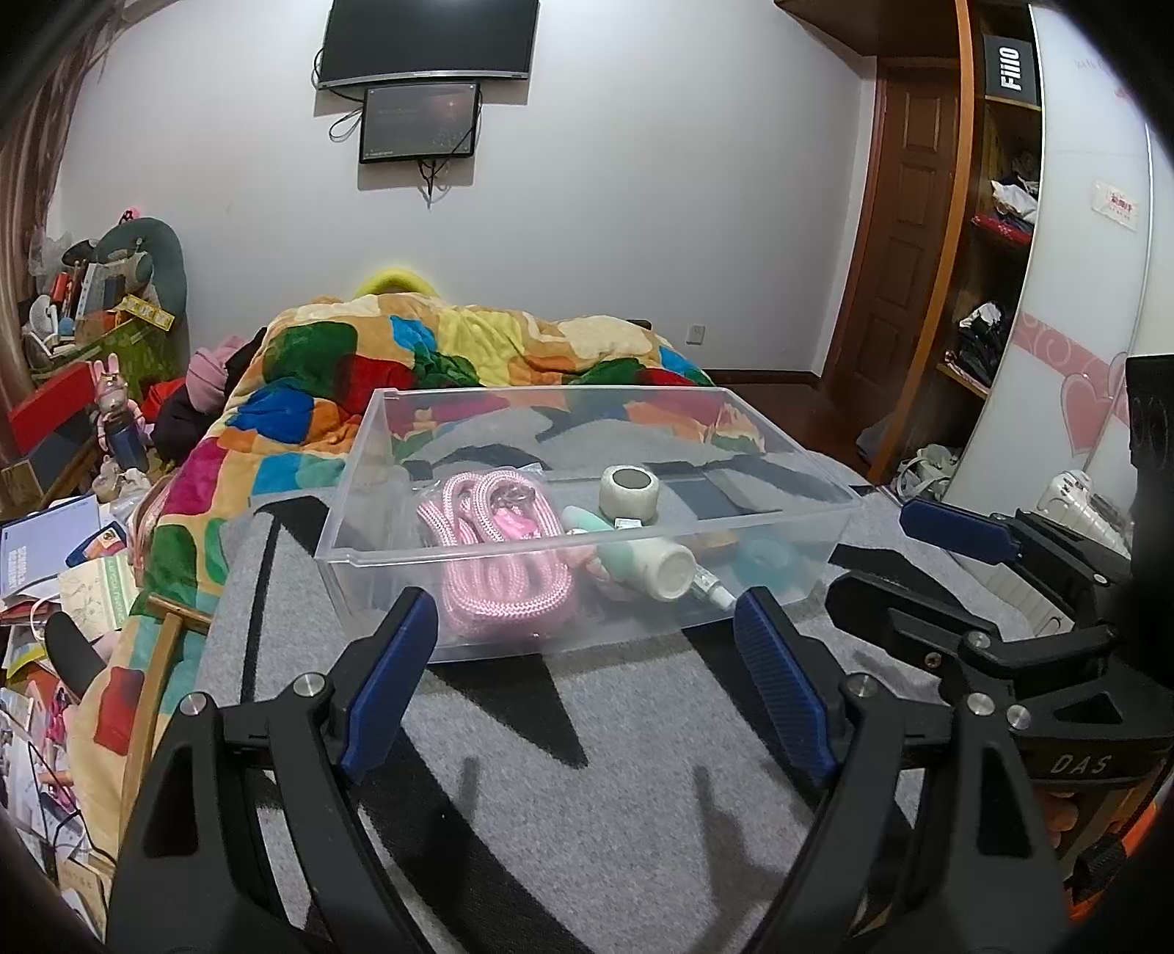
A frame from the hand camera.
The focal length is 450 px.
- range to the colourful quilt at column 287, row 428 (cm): 52.2
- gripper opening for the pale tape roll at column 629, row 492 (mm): 38
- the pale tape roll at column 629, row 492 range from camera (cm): 28.1
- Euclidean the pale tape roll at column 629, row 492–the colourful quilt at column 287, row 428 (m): 0.508
